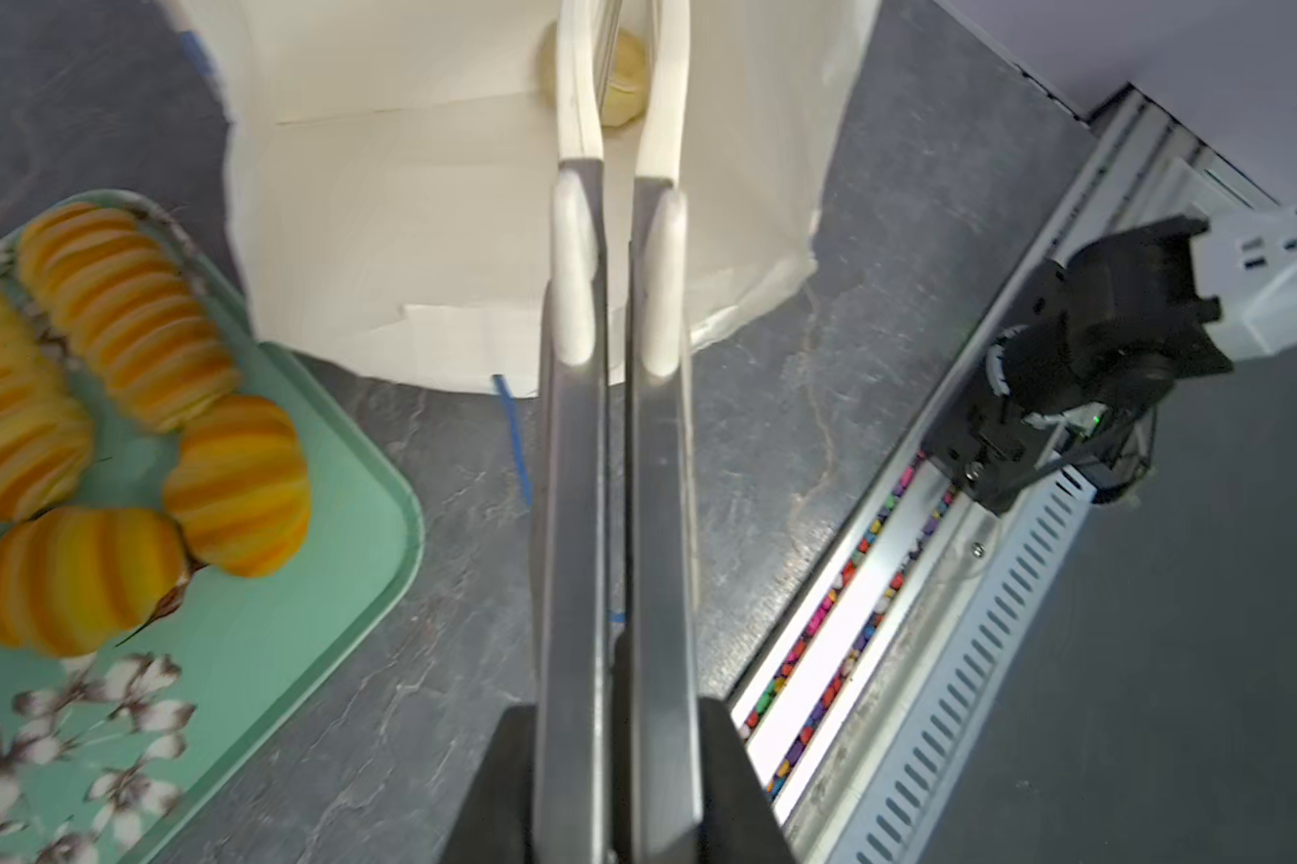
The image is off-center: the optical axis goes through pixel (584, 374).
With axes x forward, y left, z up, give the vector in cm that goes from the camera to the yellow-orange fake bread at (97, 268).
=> (36.6, 28.0, 5.4)
